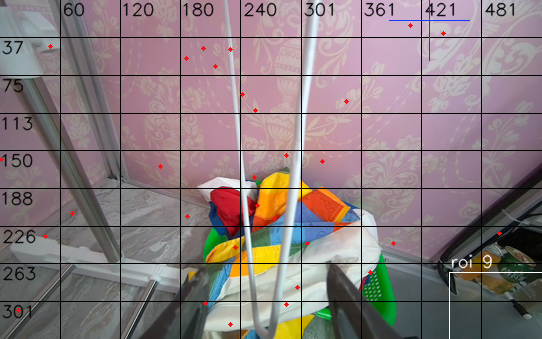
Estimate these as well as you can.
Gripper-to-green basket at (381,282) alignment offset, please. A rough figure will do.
Just 0.23 meters to the right and 0.28 meters down.
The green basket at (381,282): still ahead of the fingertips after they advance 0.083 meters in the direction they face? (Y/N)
Y
